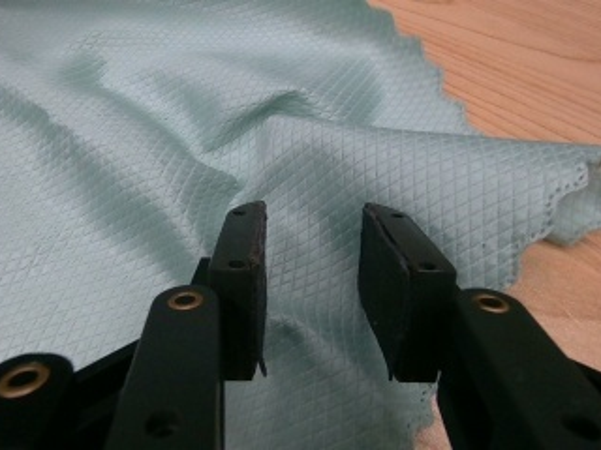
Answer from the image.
Input: I'd like the distance from the camera to the cloth at (x=72, y=141).
Output: About 4.4 inches
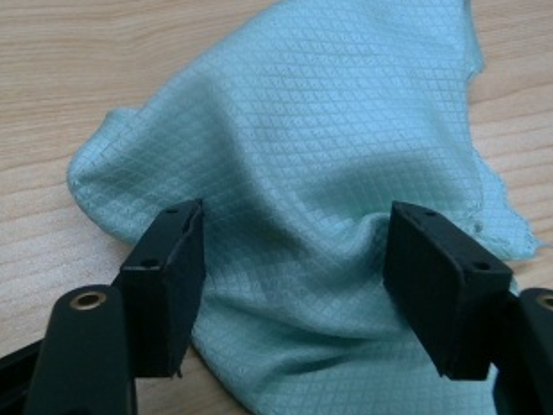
Input: I'd like the distance from the camera to the point at (x=525, y=36).
Output: About 7.0 inches
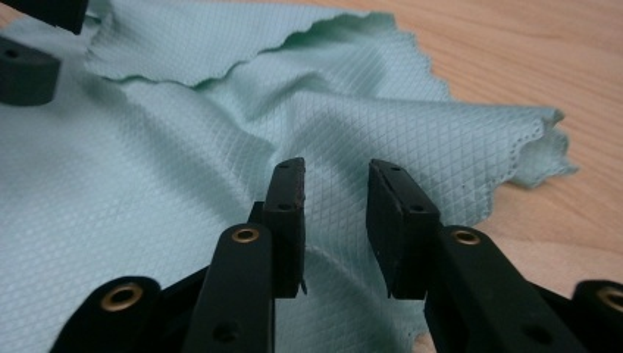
Input: I'd like the distance from the camera to the cloth at (x=146, y=168).
Output: About 4.9 inches
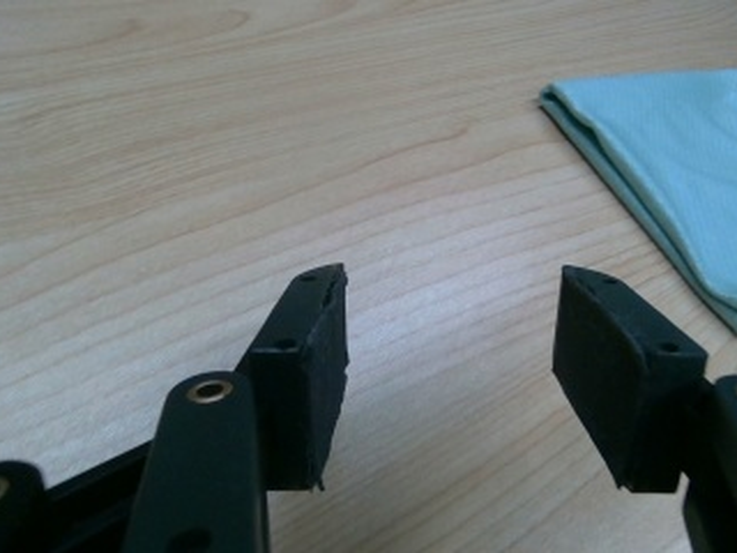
Input: I'd like the distance from the camera to the cloth at (x=726, y=183).
Output: About 7.5 inches
